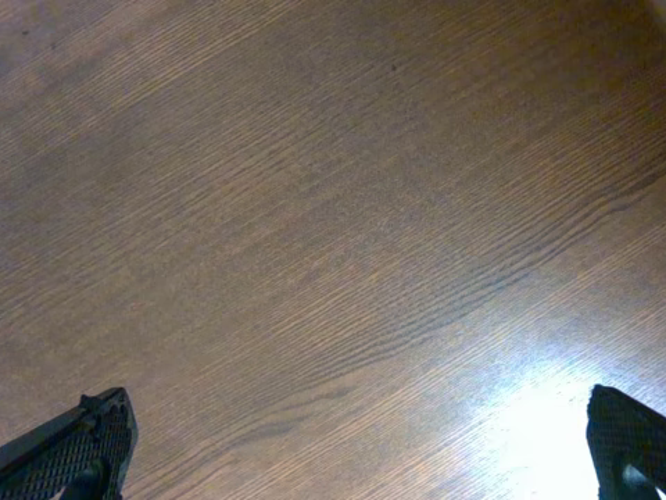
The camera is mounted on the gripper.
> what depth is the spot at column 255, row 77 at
The spot at column 255, row 77 appears at a camera distance of 35.2 centimeters.
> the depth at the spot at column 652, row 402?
From the lens, the spot at column 652, row 402 is about 33.8 centimeters away.
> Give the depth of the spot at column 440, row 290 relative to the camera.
From the viewpoint of this photo, the spot at column 440, row 290 is 34.3 centimeters away.
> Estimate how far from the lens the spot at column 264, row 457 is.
Relative to the camera, the spot at column 264, row 457 sits at a depth of 33.6 centimeters.
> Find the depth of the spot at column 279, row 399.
The distance between the lens and the spot at column 279, row 399 is 33.9 centimeters.
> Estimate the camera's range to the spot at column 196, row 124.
The distance between the lens and the spot at column 196, row 124 is 35.0 centimeters.
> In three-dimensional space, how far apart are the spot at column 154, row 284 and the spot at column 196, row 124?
Measured in 3D, the distance from the spot at column 154, row 284 to the spot at column 196, row 124 is 12.6 centimeters.
